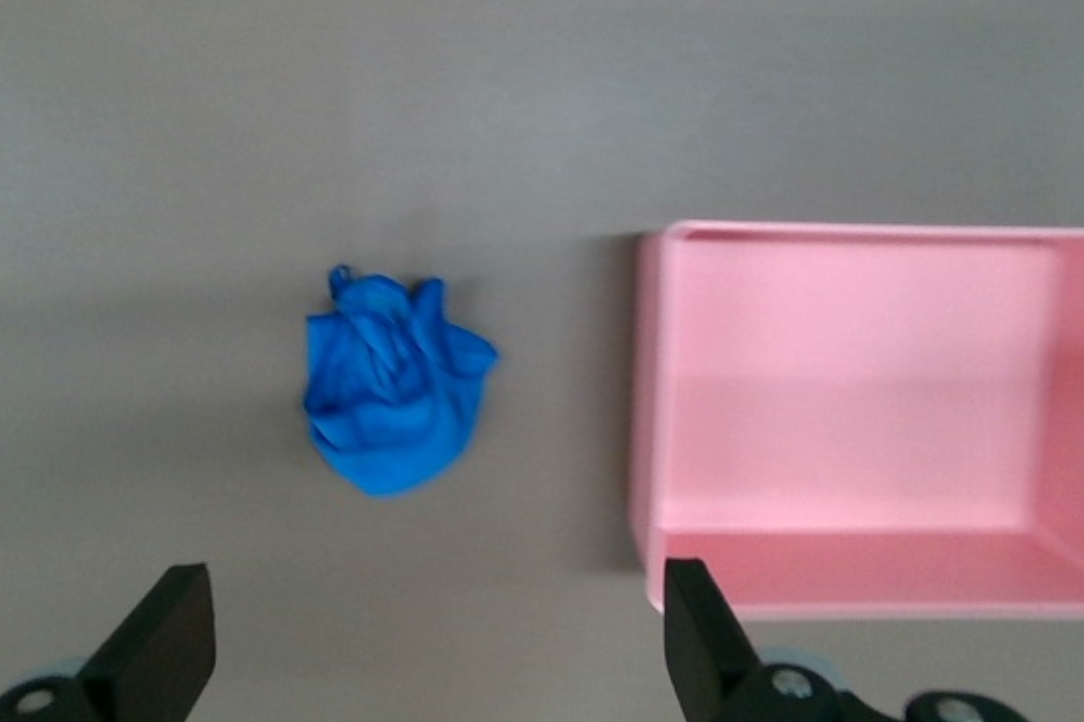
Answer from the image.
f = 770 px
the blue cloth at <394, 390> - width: 11.9 centimeters.
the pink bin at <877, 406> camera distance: 55.5 centimeters.
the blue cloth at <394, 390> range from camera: 50.5 centimeters.
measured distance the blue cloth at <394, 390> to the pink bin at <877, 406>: 34.9 centimeters.
